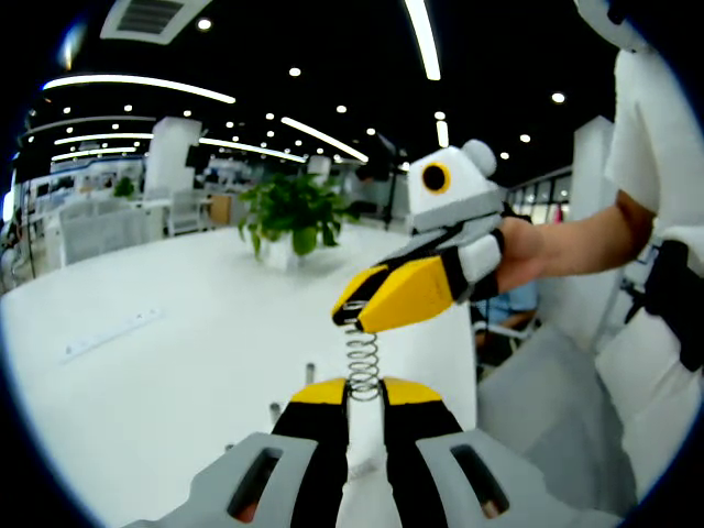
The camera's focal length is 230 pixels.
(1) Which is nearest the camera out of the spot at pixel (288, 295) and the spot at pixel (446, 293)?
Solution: It's the spot at pixel (446, 293).
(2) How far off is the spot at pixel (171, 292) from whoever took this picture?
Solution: Depth: 418 mm.
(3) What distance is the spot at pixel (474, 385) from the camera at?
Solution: 325 mm from the camera.
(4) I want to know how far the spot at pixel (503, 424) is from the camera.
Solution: The camera is 221 mm from the spot at pixel (503, 424).
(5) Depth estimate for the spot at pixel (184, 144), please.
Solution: The camera is 3605 mm from the spot at pixel (184, 144).
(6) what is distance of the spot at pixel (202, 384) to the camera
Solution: It's 235 mm away.
